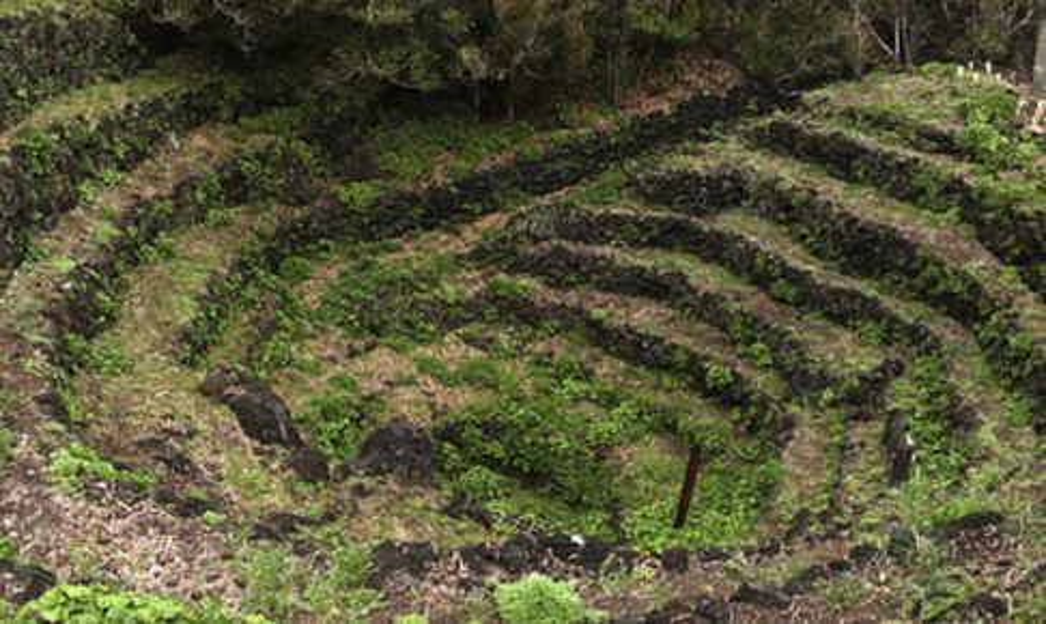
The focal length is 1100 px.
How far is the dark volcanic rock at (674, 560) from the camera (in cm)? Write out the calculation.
Edges: (659, 557), (690, 557)
Physical size ~ 37.8 cm
Size in pixels = 690 - 659 = 31 px
Depth = focal length * physical size / size in pixels = 1100 * 37.8 / 31 = 1341.3 cm
